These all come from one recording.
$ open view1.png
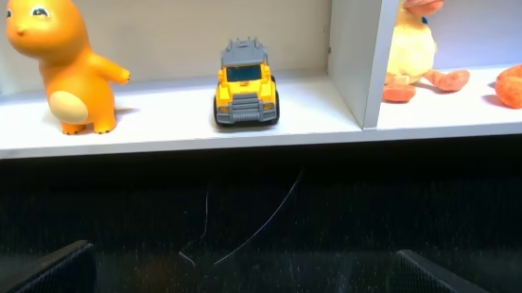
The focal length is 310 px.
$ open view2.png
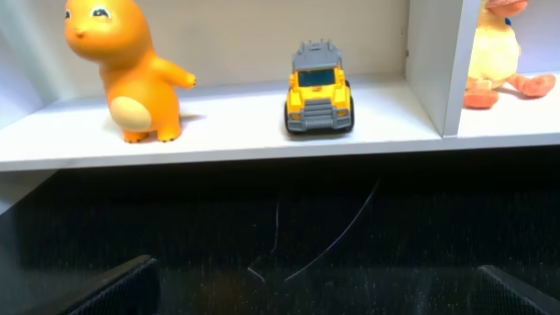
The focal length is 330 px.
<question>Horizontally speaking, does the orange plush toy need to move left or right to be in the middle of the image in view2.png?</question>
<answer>right</answer>
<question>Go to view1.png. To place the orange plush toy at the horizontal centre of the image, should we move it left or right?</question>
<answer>right</answer>
